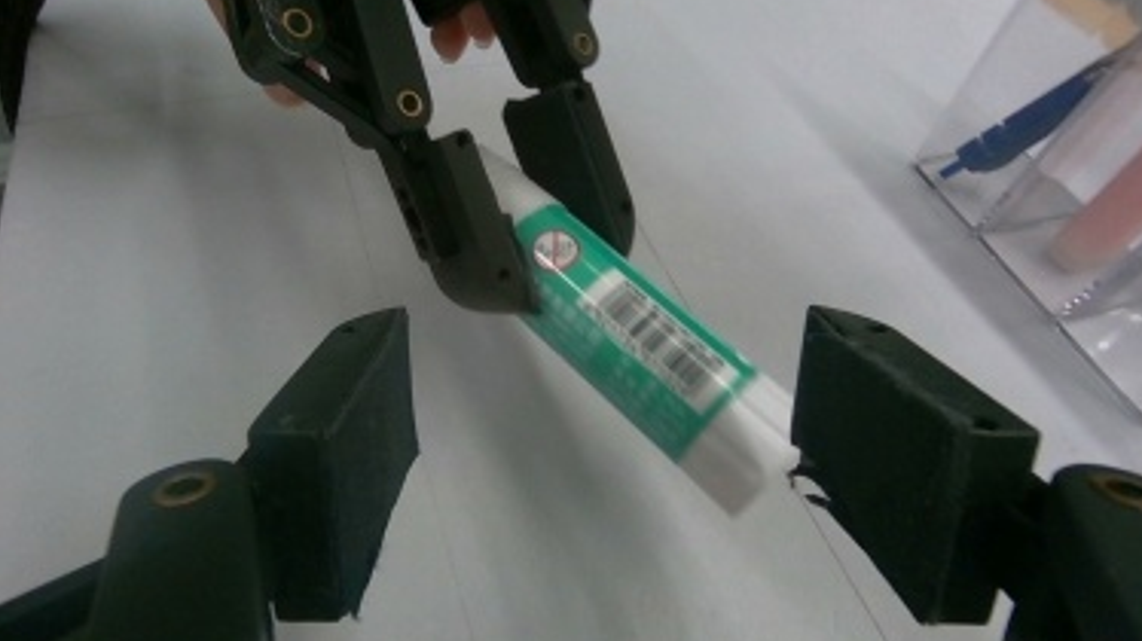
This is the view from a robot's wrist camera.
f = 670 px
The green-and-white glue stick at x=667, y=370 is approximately 0.9 in in width.
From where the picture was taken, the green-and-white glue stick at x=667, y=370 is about 4.9 in away.
